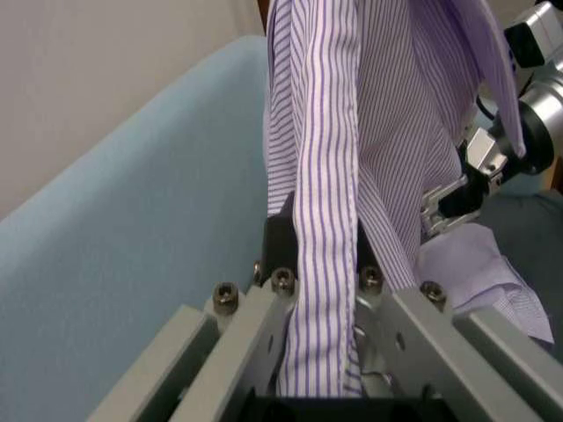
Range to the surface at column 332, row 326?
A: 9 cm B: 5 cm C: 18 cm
A: 9 cm
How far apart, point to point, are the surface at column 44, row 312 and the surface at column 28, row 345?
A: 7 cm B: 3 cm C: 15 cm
B: 3 cm
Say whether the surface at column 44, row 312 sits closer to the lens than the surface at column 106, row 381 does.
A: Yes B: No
A: Yes
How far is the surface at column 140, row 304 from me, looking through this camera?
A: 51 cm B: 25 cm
A: 51 cm
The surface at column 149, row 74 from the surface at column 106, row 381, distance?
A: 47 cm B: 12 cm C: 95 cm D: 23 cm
A: 47 cm
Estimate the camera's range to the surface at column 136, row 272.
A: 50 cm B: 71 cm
A: 50 cm
